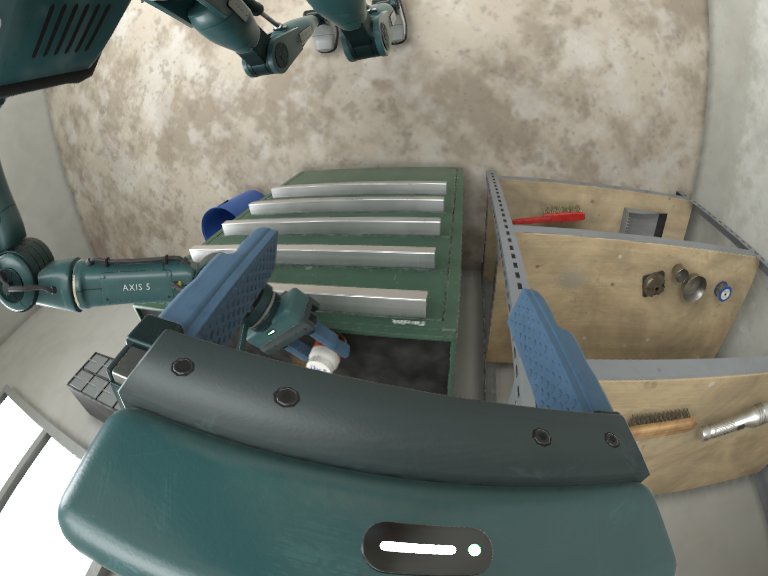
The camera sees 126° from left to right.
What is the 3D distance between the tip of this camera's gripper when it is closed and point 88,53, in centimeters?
36.1

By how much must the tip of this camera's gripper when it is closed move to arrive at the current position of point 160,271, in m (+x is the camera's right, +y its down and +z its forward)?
(-0.284, -0.016, 0.220)

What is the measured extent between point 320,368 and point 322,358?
15 millimetres

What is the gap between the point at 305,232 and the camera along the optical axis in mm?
838

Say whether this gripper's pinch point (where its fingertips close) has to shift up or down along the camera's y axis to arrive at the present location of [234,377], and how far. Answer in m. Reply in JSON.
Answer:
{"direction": "down", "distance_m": 0.021}

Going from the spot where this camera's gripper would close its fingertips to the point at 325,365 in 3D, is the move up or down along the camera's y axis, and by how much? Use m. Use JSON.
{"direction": "down", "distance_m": 0.116}

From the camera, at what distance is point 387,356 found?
0.553m

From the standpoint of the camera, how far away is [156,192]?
1.628 meters

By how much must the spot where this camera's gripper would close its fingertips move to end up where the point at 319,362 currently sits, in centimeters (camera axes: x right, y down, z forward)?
(-10.0, 11.1, 33.6)

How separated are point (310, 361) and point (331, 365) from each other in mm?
31

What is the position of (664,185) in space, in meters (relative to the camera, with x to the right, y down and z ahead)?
(1.162, -0.425, 1.079)

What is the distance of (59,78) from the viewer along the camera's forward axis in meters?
0.186

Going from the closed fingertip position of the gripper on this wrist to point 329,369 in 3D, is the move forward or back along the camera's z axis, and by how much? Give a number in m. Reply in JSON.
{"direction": "forward", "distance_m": 0.340}

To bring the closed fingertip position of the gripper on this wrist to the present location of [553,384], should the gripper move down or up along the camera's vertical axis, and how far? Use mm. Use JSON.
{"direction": "down", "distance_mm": 38}

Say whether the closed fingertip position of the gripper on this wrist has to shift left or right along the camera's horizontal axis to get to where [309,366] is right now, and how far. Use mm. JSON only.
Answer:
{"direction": "left", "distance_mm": 117}

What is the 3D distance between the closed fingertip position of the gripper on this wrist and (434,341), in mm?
378

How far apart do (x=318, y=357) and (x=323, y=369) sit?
1.9 cm

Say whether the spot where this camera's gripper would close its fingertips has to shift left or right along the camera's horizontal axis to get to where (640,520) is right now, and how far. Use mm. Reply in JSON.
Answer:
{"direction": "right", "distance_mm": 42}

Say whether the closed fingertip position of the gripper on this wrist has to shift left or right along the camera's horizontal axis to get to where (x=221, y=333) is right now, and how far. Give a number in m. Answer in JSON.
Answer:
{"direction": "left", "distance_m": 0.057}

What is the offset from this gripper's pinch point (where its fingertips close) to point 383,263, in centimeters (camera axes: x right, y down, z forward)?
(-0.8, -4.3, 51.6)
